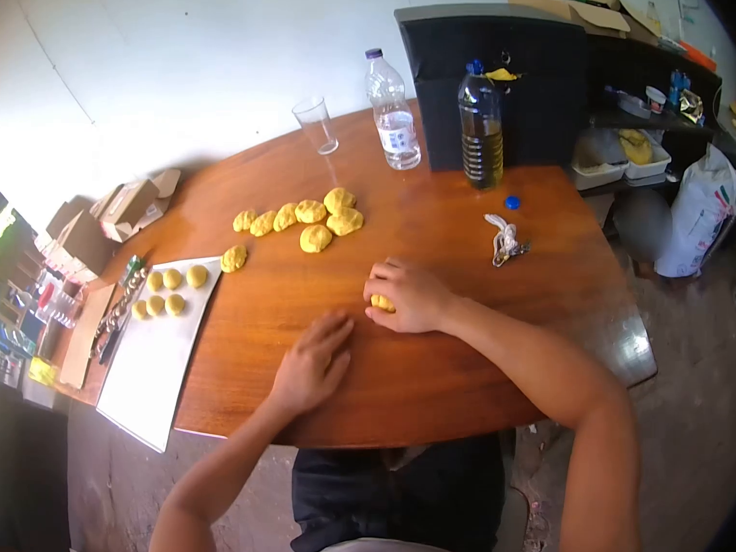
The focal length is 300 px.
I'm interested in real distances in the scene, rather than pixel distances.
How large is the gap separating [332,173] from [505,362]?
61.6 cm

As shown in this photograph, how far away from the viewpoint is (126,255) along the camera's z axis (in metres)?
0.852

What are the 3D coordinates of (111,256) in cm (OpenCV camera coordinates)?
(-101.5, -8.1, 86.3)

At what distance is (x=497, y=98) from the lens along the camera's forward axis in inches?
15.64

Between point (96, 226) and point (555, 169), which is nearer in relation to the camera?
point (555, 169)

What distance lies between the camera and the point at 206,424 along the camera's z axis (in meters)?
0.404

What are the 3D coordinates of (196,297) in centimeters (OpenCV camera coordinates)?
(-37.1, 4.7, 57.1)

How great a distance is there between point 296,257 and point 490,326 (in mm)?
372

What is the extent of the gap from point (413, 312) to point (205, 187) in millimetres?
853

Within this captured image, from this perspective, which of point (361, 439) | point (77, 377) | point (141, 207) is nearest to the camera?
point (361, 439)

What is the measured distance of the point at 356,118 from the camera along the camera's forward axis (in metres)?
0.819

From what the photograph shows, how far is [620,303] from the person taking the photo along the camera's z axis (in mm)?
349

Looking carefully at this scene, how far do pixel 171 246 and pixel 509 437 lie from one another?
1011 mm

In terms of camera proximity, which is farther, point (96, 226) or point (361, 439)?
point (96, 226)

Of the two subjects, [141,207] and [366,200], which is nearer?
[366,200]

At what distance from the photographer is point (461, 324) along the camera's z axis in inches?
14.41

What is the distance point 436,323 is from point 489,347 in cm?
7.7

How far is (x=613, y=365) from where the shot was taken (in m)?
0.270

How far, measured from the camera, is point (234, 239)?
67.5 cm

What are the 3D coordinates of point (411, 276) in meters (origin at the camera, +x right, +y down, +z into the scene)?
(0.058, 0.001, 0.396)

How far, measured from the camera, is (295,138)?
2.835 feet

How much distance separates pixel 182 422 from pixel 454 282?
52.4cm

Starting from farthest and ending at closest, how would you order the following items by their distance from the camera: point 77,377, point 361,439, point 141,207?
point 141,207
point 77,377
point 361,439
